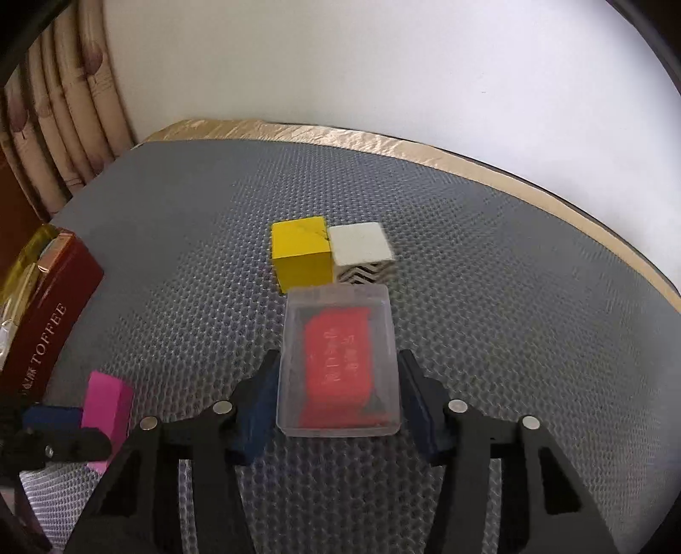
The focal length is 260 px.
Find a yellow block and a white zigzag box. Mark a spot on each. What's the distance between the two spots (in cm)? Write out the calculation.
Yellow block: pixel (301, 249), depth ≈ 12.8 cm
White zigzag box: pixel (360, 247), depth ≈ 13.1 cm
Gap across the image ≈ 2.9 cm
Depth gap = 13.1 − 12.8 = 0.3 cm
Straight-line distance = √(gap across the image² + depth gap²) = √(2.9² + 0.3²) = 2.9 cm
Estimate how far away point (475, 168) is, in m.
0.249
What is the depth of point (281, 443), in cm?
10.8
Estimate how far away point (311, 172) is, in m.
0.234
